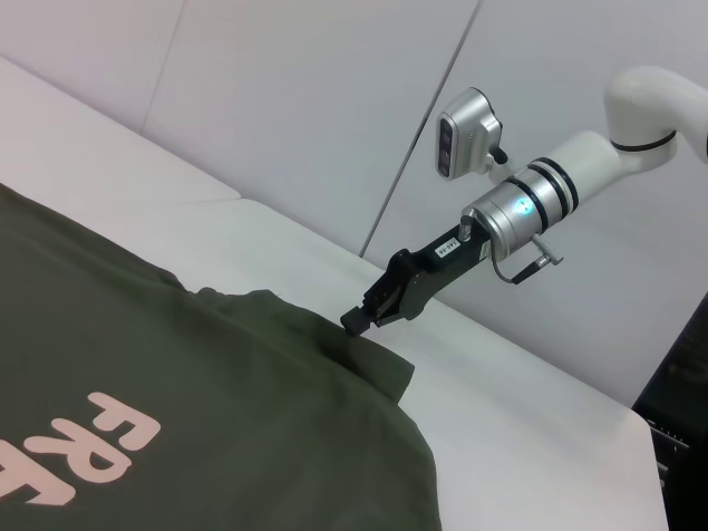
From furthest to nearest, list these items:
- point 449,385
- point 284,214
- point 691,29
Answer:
point 284,214, point 691,29, point 449,385

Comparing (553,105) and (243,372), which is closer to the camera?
(243,372)

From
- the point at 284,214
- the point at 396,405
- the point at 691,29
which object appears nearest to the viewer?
the point at 396,405

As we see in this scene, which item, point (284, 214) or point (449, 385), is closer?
point (449, 385)

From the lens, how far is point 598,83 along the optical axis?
2.584ft

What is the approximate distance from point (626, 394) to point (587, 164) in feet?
1.25

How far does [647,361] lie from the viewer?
82.2 centimetres

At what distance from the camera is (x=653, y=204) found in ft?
2.59

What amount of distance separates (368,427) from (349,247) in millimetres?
460

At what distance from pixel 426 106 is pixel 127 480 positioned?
2.071 feet

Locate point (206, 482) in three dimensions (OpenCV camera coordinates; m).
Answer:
(-0.080, 0.118, 0.370)

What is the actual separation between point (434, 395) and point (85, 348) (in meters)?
0.30

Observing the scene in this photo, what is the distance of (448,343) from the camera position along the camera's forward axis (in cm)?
75.4

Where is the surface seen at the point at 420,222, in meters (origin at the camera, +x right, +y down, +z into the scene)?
(0.087, -0.056, 0.883)

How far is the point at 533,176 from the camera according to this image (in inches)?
22.53

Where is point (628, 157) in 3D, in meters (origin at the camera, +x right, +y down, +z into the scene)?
(0.233, -0.091, 0.585)

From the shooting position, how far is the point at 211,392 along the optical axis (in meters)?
0.45

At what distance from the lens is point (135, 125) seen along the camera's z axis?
100.0 centimetres

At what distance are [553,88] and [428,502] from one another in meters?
0.55

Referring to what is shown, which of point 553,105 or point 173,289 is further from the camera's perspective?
point 553,105

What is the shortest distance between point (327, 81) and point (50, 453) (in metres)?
0.66

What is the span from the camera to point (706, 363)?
2.20 metres

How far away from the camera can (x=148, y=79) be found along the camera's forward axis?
0.98 m
